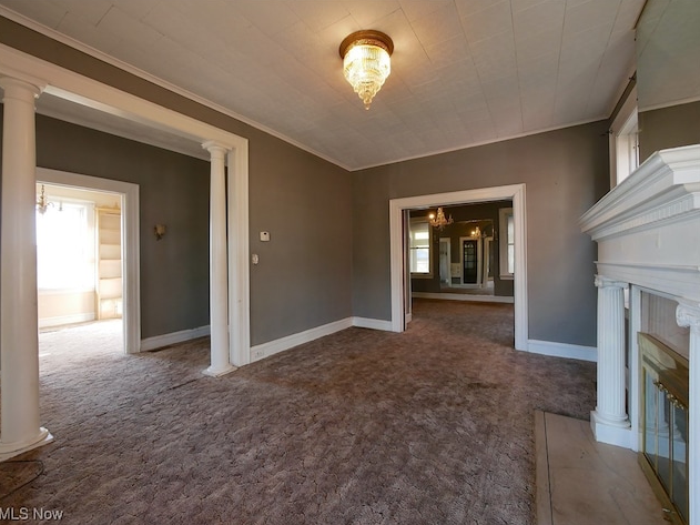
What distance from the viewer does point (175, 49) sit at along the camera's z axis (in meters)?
2.16

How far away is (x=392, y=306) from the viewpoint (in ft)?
15.6

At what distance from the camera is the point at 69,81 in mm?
2063

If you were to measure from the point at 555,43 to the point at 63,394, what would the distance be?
4924 millimetres

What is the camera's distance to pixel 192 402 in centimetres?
244

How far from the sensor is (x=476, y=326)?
5072 millimetres

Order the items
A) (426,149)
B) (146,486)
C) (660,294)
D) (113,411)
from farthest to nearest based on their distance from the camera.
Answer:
(426,149) → (113,411) → (146,486) → (660,294)

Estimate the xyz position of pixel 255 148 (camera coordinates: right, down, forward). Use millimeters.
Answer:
(-1125, -1364, 3460)

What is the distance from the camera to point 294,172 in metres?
4.02

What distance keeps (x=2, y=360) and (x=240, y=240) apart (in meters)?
1.92

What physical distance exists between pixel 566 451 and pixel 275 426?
1.88 meters

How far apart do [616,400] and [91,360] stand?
5076 mm

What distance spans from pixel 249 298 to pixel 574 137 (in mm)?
4261

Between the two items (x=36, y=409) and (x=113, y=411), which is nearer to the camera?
(x=36, y=409)

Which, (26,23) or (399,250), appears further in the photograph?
(399,250)

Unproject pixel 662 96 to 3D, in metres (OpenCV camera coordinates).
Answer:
(1.72, -0.92, 1.60)

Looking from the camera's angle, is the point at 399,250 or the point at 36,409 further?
the point at 399,250

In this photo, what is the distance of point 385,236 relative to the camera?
191 inches

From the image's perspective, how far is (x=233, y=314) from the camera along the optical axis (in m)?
3.21

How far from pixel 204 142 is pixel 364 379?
294 cm

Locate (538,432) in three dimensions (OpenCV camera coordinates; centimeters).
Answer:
(129, 116, 197)

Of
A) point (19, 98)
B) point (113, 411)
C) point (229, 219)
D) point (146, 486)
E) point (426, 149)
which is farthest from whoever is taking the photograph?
point (426, 149)

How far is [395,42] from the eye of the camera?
2.10 meters
